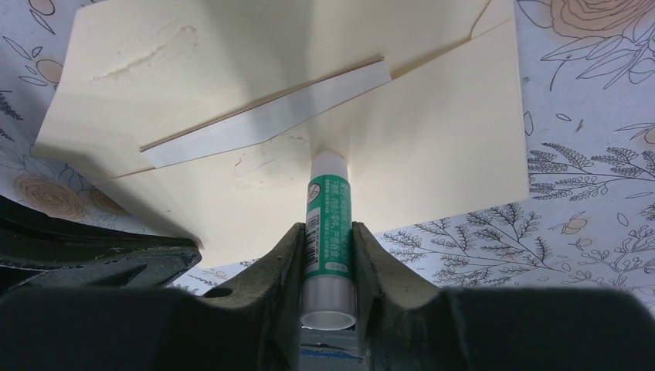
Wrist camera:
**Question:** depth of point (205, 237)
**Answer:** Approximately 8.6 in.

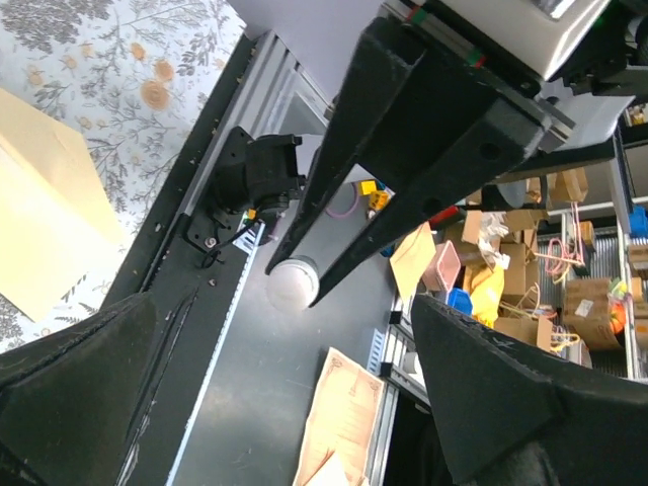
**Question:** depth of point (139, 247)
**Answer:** Approximately 20.0 in.

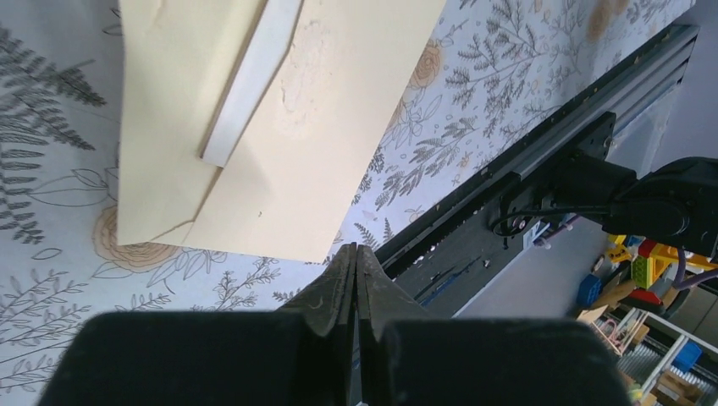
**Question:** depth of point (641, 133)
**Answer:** Approximately 20.5 in.

